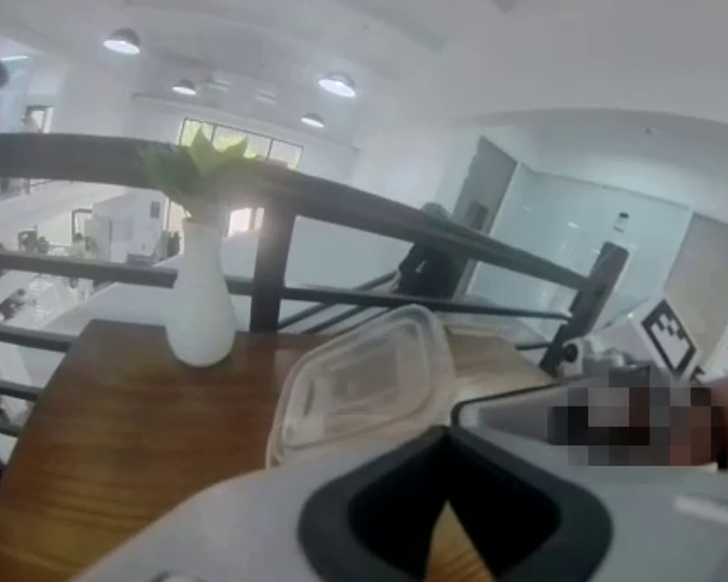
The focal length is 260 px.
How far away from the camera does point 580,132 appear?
2.66 m

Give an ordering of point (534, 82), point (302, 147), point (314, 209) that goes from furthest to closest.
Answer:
1. point (302, 147)
2. point (534, 82)
3. point (314, 209)

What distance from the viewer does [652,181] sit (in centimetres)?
179.8

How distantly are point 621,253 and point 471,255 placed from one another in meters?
1.31

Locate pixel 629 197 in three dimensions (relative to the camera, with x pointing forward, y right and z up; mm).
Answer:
(2110, 3348, 1325)

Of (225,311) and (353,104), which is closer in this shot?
(225,311)

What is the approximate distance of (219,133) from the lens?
562.2 centimetres

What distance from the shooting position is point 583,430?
9.3 cm

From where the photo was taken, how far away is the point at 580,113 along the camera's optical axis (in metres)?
1.29

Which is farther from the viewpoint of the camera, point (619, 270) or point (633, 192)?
point (633, 192)

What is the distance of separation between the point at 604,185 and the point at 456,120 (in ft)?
7.45

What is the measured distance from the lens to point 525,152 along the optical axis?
3331 mm

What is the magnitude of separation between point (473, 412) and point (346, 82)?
411.2 cm

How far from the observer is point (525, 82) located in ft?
5.55

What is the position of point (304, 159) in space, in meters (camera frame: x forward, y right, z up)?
(6.306, -1.609, 3.277)

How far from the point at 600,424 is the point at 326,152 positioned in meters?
7.26

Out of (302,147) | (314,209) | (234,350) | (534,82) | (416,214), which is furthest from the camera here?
(302,147)

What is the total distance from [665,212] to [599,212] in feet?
3.01

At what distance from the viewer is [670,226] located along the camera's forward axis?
1635 millimetres

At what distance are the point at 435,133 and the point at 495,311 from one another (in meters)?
3.56

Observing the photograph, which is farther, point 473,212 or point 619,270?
point 473,212

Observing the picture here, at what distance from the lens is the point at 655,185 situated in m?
1.76

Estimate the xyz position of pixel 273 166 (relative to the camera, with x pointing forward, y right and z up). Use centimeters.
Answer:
(44.4, -16.7, 21.8)
